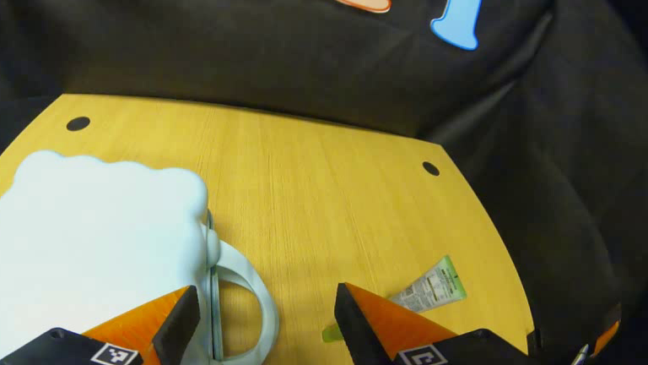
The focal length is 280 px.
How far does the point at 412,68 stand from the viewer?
0.610m

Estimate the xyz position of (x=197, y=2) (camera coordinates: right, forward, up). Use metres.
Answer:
(-0.214, 0.360, 0.389)

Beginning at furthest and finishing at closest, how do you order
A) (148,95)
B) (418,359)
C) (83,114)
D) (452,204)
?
(452,204) → (148,95) → (83,114) → (418,359)

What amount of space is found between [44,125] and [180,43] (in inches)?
14.99

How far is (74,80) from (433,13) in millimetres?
889

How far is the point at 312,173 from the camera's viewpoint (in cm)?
54.1

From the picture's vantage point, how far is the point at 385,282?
1.371 ft

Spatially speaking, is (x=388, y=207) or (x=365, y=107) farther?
(x=365, y=107)

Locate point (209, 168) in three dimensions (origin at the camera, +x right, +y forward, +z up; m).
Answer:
(-0.202, 0.447, 0.028)

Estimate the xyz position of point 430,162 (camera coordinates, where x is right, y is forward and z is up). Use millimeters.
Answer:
(329, 780, 66)

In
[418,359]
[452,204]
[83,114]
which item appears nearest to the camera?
[418,359]

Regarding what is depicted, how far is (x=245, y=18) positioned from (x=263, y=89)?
0.647ft

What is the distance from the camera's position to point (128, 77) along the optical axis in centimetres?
45.2

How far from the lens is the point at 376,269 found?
0.430m

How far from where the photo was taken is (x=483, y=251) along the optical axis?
57.7 centimetres

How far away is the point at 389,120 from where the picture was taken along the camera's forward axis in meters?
0.737

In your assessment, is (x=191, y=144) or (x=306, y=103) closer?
(x=191, y=144)

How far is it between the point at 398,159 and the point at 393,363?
0.682 meters

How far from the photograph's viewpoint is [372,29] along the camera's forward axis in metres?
0.503

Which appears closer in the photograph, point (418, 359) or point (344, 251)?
point (418, 359)

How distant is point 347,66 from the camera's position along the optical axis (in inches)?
22.41

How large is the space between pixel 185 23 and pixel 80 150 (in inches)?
13.85

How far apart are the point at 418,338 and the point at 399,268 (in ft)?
1.273
